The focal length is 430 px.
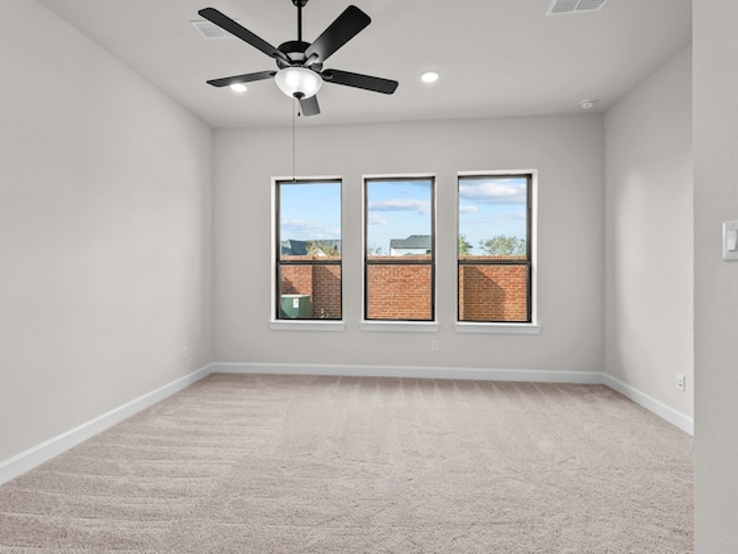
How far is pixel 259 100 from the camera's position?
13.6ft

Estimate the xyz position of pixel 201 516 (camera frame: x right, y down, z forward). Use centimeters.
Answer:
(-80, 115, 205)

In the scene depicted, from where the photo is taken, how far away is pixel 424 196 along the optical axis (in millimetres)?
4956

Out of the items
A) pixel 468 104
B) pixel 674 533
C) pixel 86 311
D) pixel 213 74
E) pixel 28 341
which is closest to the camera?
pixel 674 533

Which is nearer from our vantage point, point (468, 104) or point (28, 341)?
point (28, 341)

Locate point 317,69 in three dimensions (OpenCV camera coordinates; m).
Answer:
(-0.31, -1.25, 2.58)

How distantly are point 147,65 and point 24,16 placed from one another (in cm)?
96

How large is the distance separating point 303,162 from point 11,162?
2.88 metres

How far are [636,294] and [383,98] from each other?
297 cm

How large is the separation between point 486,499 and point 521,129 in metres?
3.80

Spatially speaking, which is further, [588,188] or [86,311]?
[588,188]

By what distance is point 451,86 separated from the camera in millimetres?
3863

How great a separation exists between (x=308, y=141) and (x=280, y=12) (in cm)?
217

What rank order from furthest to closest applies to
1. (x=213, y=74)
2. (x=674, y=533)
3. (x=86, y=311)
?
(x=213, y=74) > (x=86, y=311) > (x=674, y=533)

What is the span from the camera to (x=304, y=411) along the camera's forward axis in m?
3.64

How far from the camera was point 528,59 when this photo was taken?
11.1ft

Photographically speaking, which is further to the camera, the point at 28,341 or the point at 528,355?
the point at 528,355

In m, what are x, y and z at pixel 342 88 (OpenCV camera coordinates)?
(-0.24, -1.70, 3.89)

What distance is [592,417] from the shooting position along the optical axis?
3512 mm

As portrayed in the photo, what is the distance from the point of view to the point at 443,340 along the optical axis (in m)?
4.78

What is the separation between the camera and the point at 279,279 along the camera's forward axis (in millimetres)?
5122

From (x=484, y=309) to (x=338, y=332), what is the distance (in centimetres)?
167

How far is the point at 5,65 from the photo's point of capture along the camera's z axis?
241cm
